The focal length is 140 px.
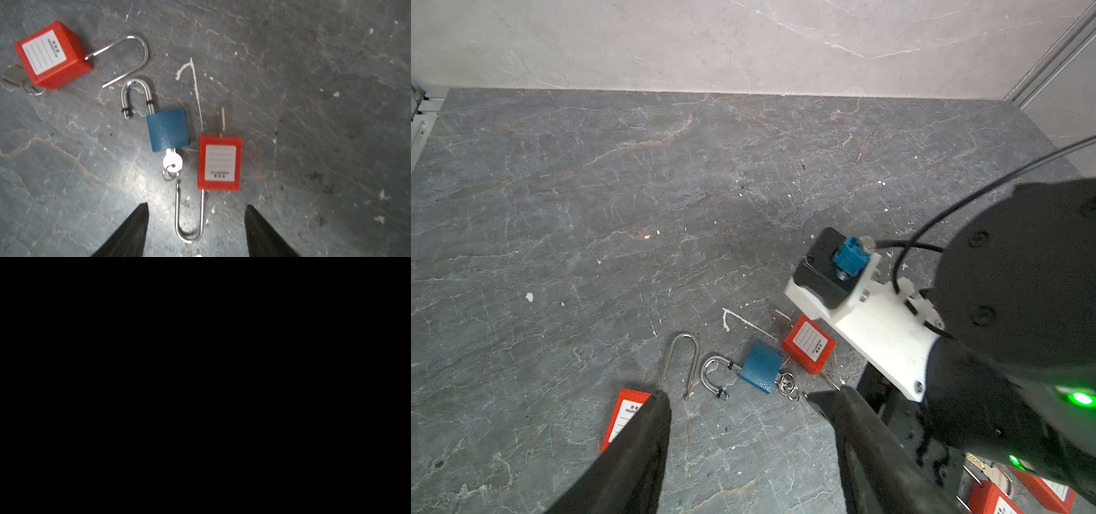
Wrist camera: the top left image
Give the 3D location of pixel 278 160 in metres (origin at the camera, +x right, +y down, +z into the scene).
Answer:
(0.086, 0.031, 0.152)

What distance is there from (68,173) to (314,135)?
259 millimetres

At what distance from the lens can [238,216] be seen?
0.153 meters

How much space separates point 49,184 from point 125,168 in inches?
3.22

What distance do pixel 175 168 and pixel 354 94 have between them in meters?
0.198

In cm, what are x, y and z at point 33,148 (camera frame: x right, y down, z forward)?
(-17.0, 1.9, 15.0)

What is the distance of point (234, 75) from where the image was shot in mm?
149

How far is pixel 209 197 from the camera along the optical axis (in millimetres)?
153

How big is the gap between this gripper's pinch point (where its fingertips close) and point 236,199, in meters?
0.075

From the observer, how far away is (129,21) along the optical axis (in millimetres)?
147

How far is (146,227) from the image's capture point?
7.6cm

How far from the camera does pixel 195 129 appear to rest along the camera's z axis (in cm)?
15.1

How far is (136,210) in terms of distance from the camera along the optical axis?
8.2cm

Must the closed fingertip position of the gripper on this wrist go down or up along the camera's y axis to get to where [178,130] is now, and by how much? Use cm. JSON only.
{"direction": "up", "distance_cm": 4.9}

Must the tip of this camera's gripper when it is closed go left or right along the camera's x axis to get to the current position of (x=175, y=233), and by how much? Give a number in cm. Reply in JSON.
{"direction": "left", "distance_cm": 2.2}

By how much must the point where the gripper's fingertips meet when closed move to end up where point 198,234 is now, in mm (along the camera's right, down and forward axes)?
(3, 54, 58)

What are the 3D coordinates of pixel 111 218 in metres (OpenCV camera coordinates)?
(-0.089, 0.088, 0.152)

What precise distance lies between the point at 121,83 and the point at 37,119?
93 millimetres

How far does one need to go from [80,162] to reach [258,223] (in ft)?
0.561

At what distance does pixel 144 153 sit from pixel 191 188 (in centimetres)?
6.0

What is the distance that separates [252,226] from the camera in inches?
3.21

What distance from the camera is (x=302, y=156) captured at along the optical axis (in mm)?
152
